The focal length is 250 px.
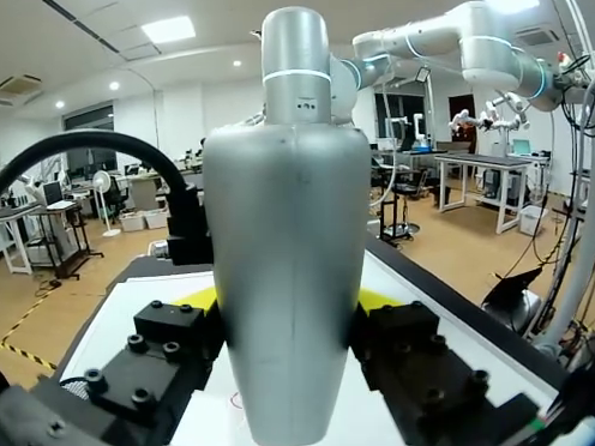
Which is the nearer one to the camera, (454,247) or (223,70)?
(454,247)

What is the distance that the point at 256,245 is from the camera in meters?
0.072

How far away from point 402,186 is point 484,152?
3.915 meters

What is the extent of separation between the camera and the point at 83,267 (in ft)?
6.666

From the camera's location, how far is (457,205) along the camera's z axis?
3.162 meters

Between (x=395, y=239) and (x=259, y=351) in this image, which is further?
(x=395, y=239)

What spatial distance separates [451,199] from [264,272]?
4239 millimetres

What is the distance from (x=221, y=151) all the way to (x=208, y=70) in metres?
4.862

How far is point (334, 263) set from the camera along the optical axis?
0.076 metres

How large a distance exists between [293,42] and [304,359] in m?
0.339

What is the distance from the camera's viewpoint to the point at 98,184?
295.0 centimetres

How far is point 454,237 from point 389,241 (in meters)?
0.739

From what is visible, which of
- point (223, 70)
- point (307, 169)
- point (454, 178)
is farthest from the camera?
point (454, 178)

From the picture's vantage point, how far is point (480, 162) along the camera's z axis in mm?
2247

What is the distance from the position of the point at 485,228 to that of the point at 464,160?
0.854 meters

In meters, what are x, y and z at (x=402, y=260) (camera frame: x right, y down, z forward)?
(0.232, 0.088, 0.526)

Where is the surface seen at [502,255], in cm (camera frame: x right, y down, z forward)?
(185.4, 35.9, 173.8)

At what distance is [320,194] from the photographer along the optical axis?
2.68 inches

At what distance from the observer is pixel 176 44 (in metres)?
2.603

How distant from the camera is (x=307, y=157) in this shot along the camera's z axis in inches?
2.54

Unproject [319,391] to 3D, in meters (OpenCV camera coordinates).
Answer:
(0.010, 0.074, 0.092)

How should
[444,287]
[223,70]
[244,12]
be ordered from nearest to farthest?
[444,287] < [244,12] < [223,70]

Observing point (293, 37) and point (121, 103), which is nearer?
point (293, 37)
